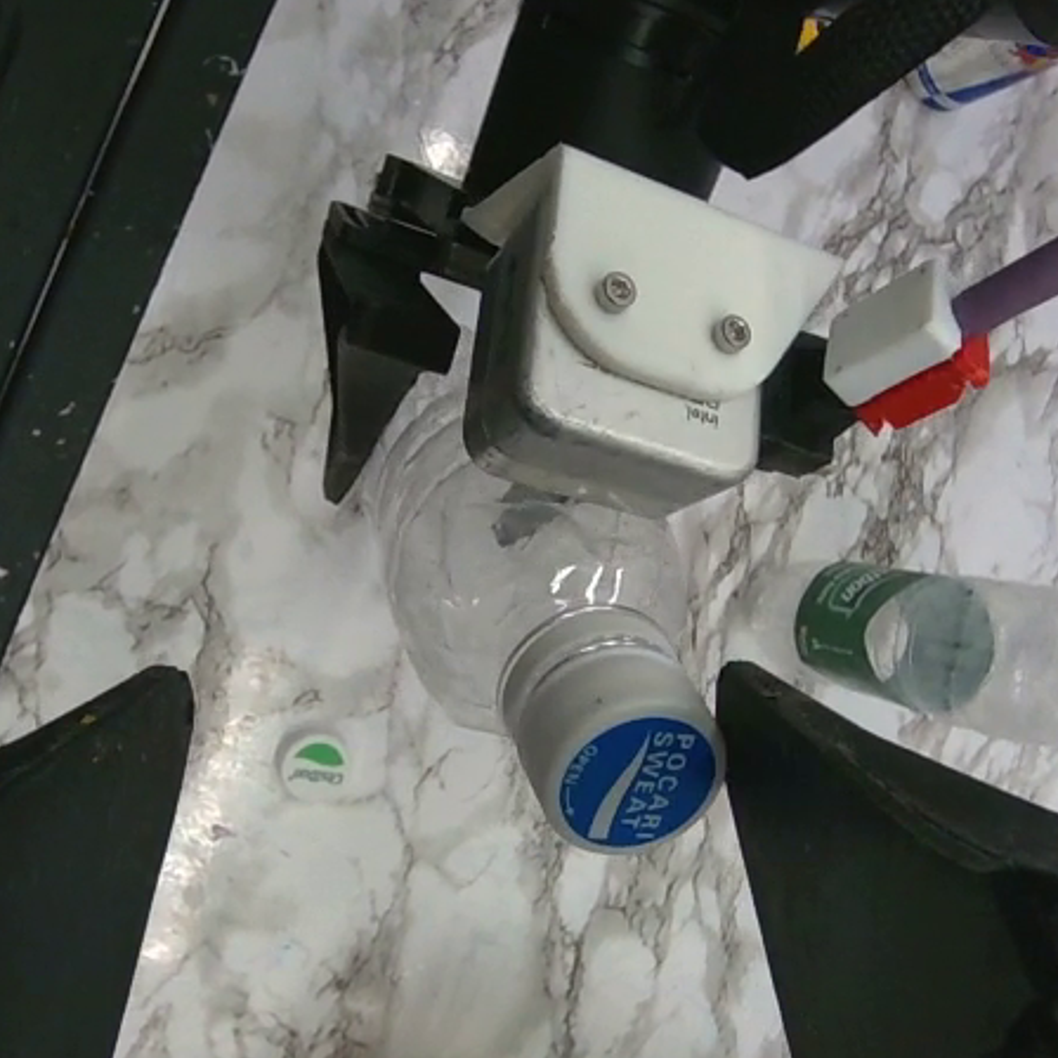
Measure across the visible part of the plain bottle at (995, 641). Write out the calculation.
Real span ≈ 6.0 cm
Edges: (985, 733), (1003, 581)
Apparent span = √((1003 - 985)² + (733 - 581)²) = 153 px
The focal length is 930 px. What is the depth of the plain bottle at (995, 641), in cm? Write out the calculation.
Distance = focal length × real span / apparent span = 930 × 6.0 / 153 = 36.5 cm
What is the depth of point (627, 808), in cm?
14.1
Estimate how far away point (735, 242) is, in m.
0.142
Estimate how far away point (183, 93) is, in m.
0.381
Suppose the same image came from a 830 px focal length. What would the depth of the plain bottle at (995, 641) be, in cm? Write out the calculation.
Distance = focal length × real span / apparent span = 830 × 6.0 / 153 = 32.5 cm
